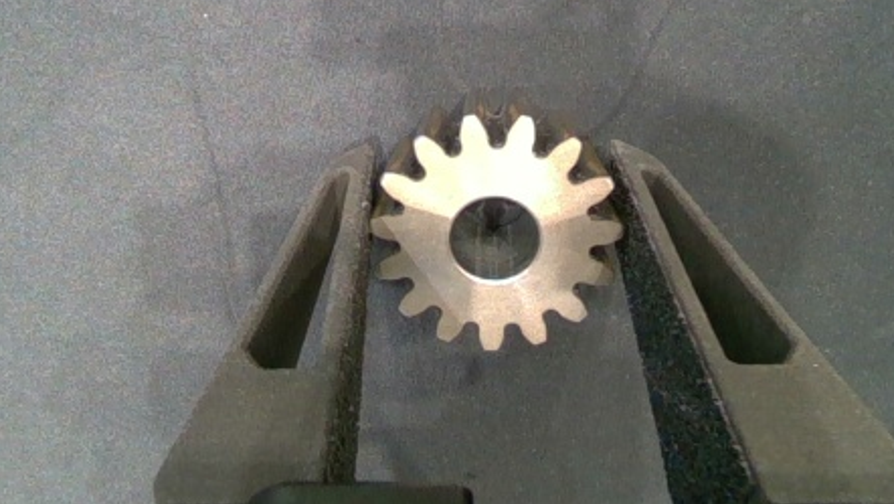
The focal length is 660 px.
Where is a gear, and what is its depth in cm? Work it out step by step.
Pixel: (496, 229)
Endpoints: (476, 324), (522, 108)
Apparent span = √((522 − 476)² + (324 − 108)²) = 221 px
True span ≈ 3.8 cm
Distance from the camera = focal length × true span ÷ apparent span = 660 × 3.8 ÷ 221 = 11.3 cm
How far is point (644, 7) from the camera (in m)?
0.118
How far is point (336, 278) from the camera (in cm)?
8.7
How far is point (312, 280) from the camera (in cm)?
9.3
